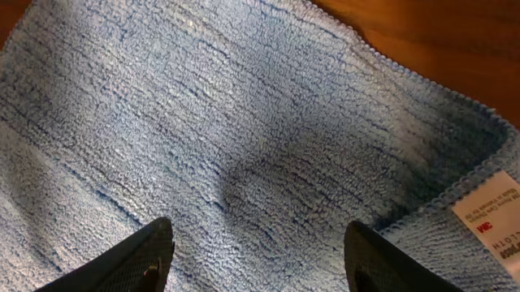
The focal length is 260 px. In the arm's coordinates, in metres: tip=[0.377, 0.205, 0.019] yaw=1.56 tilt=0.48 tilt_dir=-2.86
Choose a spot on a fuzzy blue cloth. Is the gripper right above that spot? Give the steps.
Fuzzy blue cloth: at (215, 113)
Spot straight below the gripper: (266, 220)
Error right in the image ≈ -0.025 m
Error up in the image ≈ 0.051 m
Image right, in the arm's axes = (cos(yaw), sin(yaw)) = (cos(1.56), sin(1.56)) = (0.011, 1.000)
Image up, in the arm's axes = (-sin(yaw), cos(yaw)) = (-1.000, 0.011)
Move = error right × image right + error up × image up = -0.025 × (0.011, 1.000) + 0.051 × (-1.000, 0.011) = (-0.051, -0.024) m
Goal = tip + move = (0.377, 0.205) + (-0.051, -0.024) = (0.326, 0.181) m
Length of the move = √((-0.051)² + (-0.024)²) = 0.056 m
Lined up (within 0.02 m)? 0.056 ≥ 0.02, so no
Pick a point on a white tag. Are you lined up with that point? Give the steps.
White tag: at (486, 210)
Spot straight below the gripper: (266, 220)
Error right in the image ≈ 0.085 m
Error up in the image ≈ 0.011 m
Image right, in the arm's axes = (cos(yaw), sin(yaw)) = (cos(1.56), sin(1.56)) = (0.011, 1.000)
Image up, in the arm's axes = (-sin(yaw), cos(yaw)) = (-1.000, 0.011)
Move = error right × image right + error up × image up = 0.085 × (0.011, 1.000) + 0.011 × (-1.000, 0.011) = (-0.010, 0.085) m
Goal = tip + move = (0.377, 0.205) + (-0.010, 0.085) = (0.367, 0.290) m
Length of the move = √((-0.010)² + 0.085²) = 0.086 m
Lined up (within 0.02 m)? 0.086 ≥ 0.02, so no
